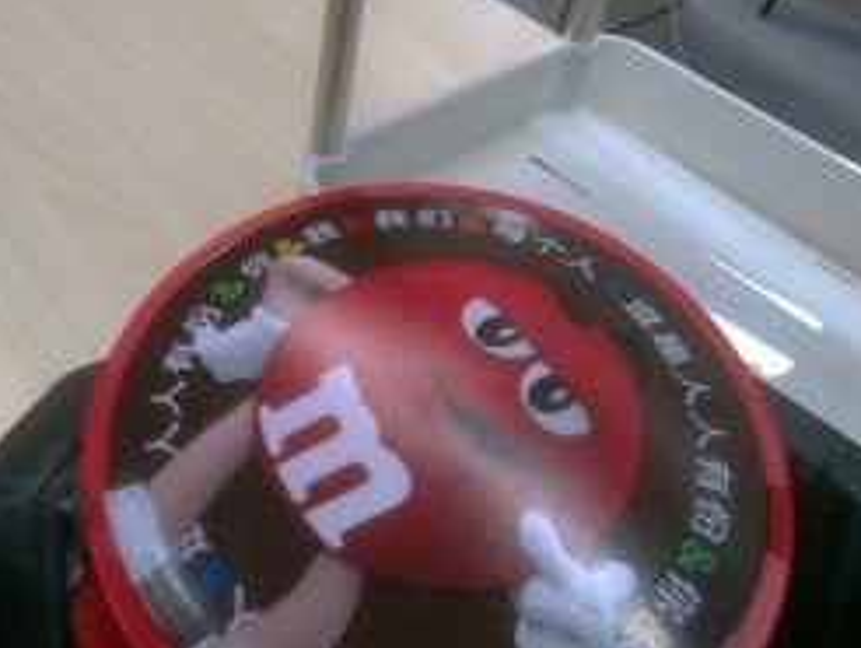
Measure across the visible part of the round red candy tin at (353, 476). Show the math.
Actual size ≈ 6.8 cm
Edges: (82, 476), (785, 476)
Apparent size = 785 - 82 = 703 px
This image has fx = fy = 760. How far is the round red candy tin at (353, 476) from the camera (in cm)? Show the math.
Distance = focal length × actual size / apparent size = 760 × 6.8 / 703 = 7.4 cm
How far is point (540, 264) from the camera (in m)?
0.09
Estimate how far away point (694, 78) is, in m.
0.34
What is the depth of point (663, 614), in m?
0.07
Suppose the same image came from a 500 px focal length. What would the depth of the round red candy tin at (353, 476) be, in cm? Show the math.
Distance = focal length × actual size / apparent size = 500 × 6.8 / 703 = 4.8 cm
